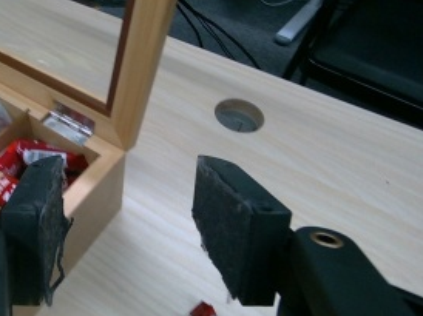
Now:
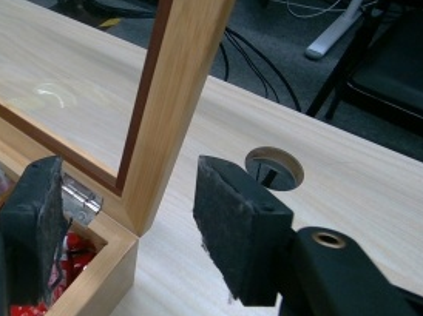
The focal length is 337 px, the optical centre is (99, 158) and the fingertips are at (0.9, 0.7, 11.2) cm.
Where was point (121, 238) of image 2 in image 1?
[111, 152]
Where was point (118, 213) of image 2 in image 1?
[108, 132]
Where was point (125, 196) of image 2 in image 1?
[113, 117]
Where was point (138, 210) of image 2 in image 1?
[123, 129]
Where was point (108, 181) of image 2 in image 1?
[99, 105]
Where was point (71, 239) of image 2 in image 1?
[70, 156]
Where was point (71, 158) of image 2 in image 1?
[68, 90]
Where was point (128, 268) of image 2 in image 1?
[118, 182]
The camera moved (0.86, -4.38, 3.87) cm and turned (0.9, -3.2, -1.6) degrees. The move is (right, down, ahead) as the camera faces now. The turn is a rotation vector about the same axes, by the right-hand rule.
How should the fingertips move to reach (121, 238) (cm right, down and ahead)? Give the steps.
Match in image 1: (111, 152)
Lens distortion: small
Without the rotation = (111, 152) rotated by (-0.9, 3.2, 1.6) degrees = (130, 158)
Disparity in y = 158 - 238 = -80 px
Pixels from centre = 158 - 158 = 0 px
Depth = (focal length * move down - pixels from centre * move ahead) / disparity = (337 * (-4.38) - 0 * 3.87) / (-80) = (-1476.06 - 0) / (-80) = -1476.06 / (-80) = 18.5 cm
Right of the camera = (x - centre x) * depth / focal length = (121 - 99) * 18.5 / 337 = 1.2 cm
Down from the camera = (y - centre y) * depth / focal length = (238 - 158) * 18.5 / 337 = 4.4 cm
From the fingertips = (right, down, depth) - fingertips = (1.2, 4.4, 18.5) - (0.9, 0.7, 11.2) = (0.3, 3.7, 7.3) cm
Would closing now pinch that exact spot? no
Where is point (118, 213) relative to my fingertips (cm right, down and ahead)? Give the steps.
Match in image 1: (108, 132)
Lens distortion: small
Without the rotation = (108, 132) rotated by (-0.9, 3.2, 1.6) degrees = (128, 138)
Disparity in y = 138 - 213 = -75 px
Pixels from centre = 138 - 158 = -20 px
Depth = (focal length * move down - pixels from centre * move ahead) / disparity = (337 * (-4.38) - (-20) * 3.87) / (-75) = (-1476.06 - (-77.4)) / (-75) = -1398.66 / (-75) = 18.6 cm
Right of the camera = (x - centre x) * depth / focal length = (118 - 99) * 18.6 / 337 = 1.0 cm
Down from the camera = (y - centre y) * depth / focal length = (213 - 158) * 18.6 / 337 = 3.0 cm
From the fingertips = (right, down, depth) - fingertips = (1.0, 3.0, 18.6) - (0.9, 0.7, 11.2) = (0.1, 2.3, 7.4) cm
Would closing now pinch that exact spot? no
